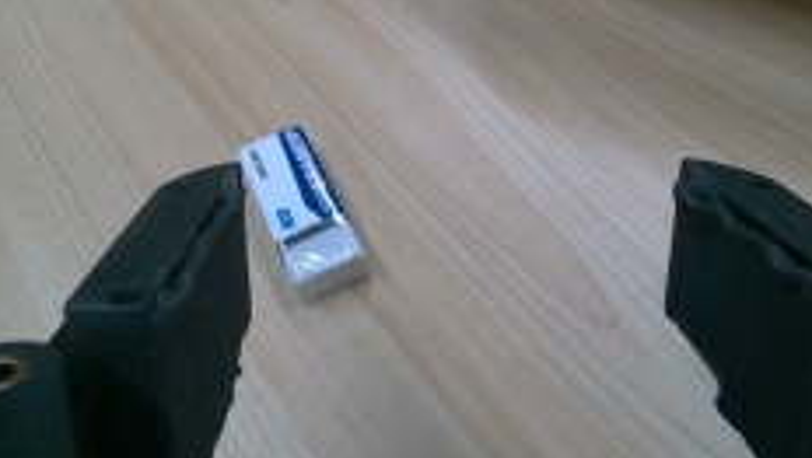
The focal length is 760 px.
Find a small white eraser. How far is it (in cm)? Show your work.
Location: (316, 239)
Edges: (270, 226), (336, 195)
Size in the image = √((336 − 270)² + (226 − 195)²) = 73 px
True size ≈ 1.7 cm
Depth = focal length × true size ÷ size in the image = 760 × 1.7 ÷ 73 = 17.7 cm
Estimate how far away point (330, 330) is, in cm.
16.9
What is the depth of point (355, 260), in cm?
16.9
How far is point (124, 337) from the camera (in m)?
0.07
